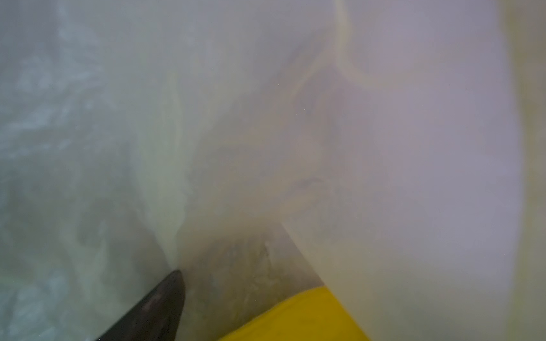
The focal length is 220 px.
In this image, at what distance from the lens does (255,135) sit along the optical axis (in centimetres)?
10.9

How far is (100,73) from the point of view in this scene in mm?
85

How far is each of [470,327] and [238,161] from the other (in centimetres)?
19.7

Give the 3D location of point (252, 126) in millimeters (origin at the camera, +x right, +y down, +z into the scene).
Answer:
(-10, -21, 108)

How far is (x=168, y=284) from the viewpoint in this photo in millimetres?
88

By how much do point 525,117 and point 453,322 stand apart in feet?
0.615

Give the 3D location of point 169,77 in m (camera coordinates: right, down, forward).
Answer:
(-0.044, -0.038, 0.093)

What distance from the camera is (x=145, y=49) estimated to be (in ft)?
0.291

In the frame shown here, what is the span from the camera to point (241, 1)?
9.9cm

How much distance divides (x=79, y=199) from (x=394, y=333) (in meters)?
0.184

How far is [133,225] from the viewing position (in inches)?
3.75

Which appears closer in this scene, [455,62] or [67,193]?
[67,193]

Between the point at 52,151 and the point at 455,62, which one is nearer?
the point at 52,151

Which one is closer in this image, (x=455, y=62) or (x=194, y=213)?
(x=194, y=213)

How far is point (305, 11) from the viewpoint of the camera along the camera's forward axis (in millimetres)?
110

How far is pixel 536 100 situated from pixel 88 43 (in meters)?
0.344

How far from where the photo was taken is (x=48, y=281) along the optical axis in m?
0.088

